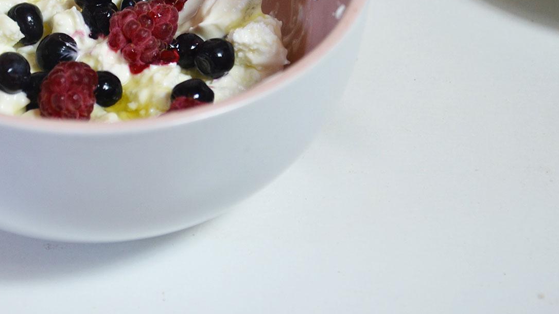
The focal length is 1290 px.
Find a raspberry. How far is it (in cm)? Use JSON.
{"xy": [144, 34], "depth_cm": 34.8}
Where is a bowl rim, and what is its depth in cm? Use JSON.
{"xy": [76, 127], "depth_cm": 28.2}
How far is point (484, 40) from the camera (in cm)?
40.0
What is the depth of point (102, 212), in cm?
29.9
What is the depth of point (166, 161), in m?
0.290
